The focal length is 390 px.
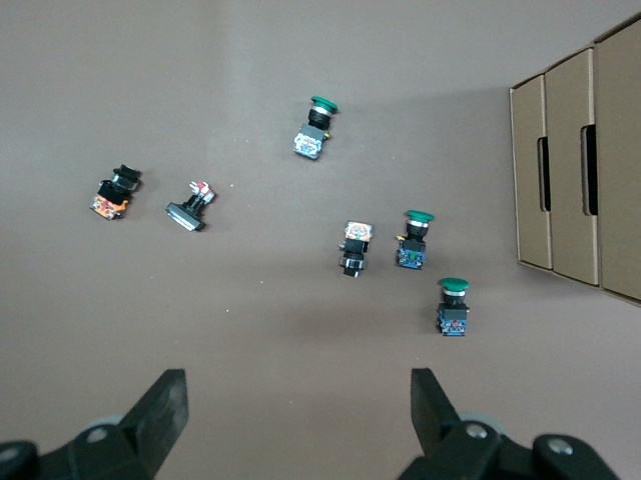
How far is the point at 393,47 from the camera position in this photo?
0.52 meters

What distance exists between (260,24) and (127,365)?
533mm

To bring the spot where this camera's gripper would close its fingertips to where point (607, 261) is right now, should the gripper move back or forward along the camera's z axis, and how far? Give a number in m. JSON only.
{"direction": "forward", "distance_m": 0.206}

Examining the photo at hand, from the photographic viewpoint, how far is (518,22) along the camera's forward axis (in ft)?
1.70

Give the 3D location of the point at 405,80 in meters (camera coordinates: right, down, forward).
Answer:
(0.112, -0.221, 0.529)

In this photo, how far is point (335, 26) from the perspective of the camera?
0.52 meters

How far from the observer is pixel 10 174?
553 millimetres

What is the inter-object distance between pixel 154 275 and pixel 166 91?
0.863 ft

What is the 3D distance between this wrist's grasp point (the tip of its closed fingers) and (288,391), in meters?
0.45

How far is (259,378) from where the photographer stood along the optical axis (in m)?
0.58

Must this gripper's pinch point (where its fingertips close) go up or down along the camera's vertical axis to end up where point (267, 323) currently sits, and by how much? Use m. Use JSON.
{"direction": "down", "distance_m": 0.061}

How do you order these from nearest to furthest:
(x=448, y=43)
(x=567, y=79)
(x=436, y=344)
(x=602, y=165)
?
(x=602, y=165), (x=567, y=79), (x=448, y=43), (x=436, y=344)

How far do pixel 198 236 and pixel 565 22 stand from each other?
583 millimetres

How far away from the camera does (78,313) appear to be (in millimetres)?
576

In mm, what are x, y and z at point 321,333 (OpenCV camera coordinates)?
(-3, 136, 572)

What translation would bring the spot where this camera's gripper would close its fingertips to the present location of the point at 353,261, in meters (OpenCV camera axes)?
(0.052, -0.032, 0.373)

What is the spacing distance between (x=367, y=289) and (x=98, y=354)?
0.42 m

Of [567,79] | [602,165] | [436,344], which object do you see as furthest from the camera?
[436,344]

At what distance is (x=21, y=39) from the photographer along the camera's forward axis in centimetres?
53.2

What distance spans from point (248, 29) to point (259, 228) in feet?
0.90

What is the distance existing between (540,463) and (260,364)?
1.718ft

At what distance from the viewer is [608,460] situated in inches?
23.09

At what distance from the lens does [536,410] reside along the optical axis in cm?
58.0

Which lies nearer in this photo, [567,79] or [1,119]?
[567,79]

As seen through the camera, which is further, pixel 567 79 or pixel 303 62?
pixel 303 62

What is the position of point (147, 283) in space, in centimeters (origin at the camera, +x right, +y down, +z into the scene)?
(-25.9, 6.2, 56.9)

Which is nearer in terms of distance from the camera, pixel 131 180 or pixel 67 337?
pixel 131 180
